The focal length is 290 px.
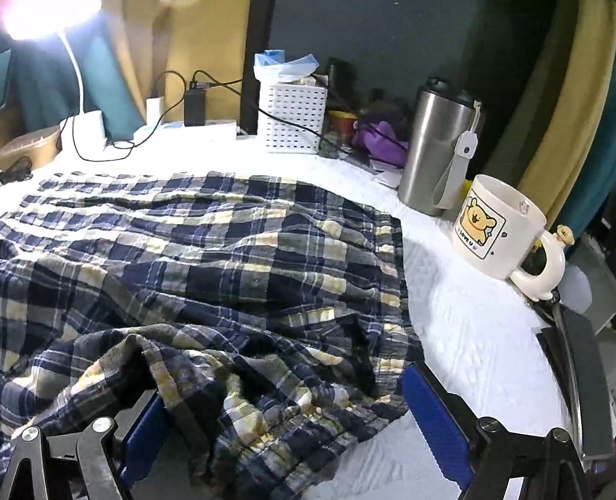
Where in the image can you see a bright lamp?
[52, 6]

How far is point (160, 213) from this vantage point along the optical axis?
0.244 meters

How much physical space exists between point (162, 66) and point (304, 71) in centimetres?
27.0

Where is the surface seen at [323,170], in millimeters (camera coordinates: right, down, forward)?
(22, -115, 398)

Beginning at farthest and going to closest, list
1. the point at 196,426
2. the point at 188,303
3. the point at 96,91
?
1. the point at 96,91
2. the point at 188,303
3. the point at 196,426

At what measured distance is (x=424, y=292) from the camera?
226mm

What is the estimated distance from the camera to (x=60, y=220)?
21.7cm

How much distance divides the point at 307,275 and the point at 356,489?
0.421ft

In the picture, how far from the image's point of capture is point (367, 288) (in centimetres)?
18.7

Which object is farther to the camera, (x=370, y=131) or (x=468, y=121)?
(x=370, y=131)

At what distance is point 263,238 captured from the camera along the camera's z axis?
0.641 feet

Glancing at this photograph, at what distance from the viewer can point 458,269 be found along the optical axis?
0.852ft

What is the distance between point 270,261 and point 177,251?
79 mm

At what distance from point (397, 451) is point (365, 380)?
0.047 metres

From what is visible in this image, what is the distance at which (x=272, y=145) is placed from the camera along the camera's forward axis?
420mm

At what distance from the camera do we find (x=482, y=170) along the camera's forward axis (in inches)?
22.69

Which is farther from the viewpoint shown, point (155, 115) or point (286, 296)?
point (155, 115)

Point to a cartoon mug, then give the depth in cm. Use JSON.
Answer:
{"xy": [497, 233], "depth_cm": 23.8}

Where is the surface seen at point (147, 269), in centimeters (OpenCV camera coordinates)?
(-10.1, 1.0, 16.1)

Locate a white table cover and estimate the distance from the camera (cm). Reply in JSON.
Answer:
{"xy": [474, 334], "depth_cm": 19.6}
